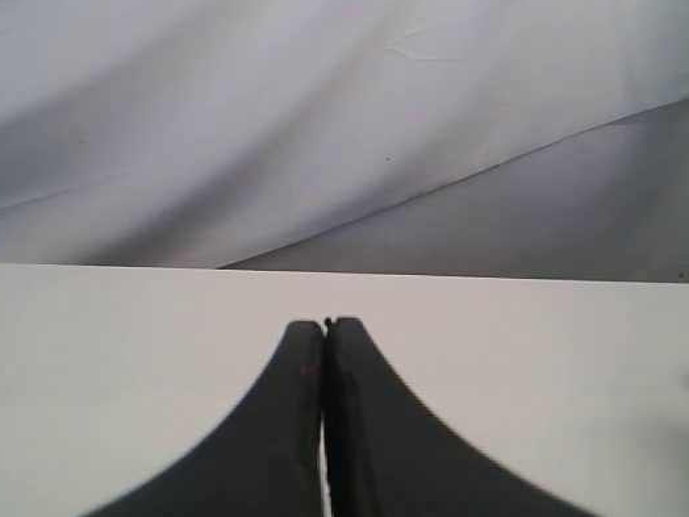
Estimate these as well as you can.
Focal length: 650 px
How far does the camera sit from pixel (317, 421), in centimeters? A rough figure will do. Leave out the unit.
9

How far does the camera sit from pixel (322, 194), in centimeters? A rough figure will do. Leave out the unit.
93

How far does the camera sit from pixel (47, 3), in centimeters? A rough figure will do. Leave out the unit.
76

